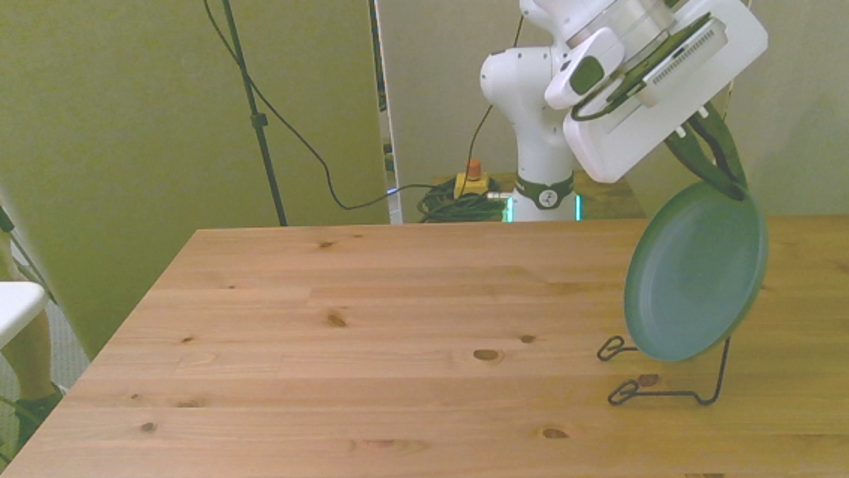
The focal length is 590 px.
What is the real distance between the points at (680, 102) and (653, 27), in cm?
7.5
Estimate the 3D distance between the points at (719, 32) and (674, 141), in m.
0.100
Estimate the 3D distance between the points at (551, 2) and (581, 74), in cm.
6.6
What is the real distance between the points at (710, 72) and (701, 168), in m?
0.086
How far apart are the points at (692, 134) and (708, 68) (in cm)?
5.8
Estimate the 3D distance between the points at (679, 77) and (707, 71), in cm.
2.7
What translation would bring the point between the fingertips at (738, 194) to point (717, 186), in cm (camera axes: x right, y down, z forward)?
-2.3, -0.6, -0.6
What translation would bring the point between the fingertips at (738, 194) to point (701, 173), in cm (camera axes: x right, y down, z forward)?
-3.9, -1.9, -0.7
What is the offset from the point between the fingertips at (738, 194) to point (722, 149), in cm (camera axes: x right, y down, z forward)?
-2.6, -3.9, -2.3
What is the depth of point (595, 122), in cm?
52.6
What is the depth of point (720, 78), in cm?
52.9
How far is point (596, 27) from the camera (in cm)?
49.3
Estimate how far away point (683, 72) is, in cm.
52.5
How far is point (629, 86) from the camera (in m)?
0.522
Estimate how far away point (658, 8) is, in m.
0.490
